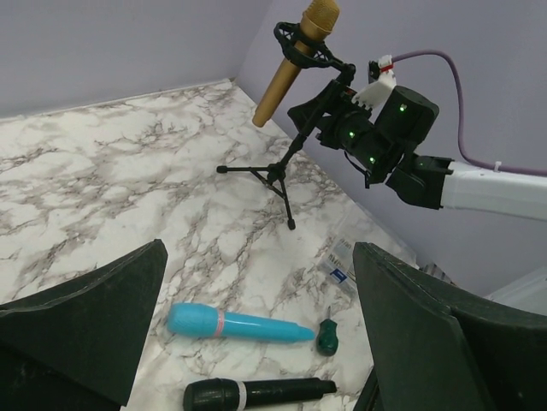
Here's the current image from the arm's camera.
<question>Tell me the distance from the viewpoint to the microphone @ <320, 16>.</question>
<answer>46.3 centimetres</answer>
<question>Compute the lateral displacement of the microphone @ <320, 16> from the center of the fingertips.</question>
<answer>6.8 centimetres to the right</answer>
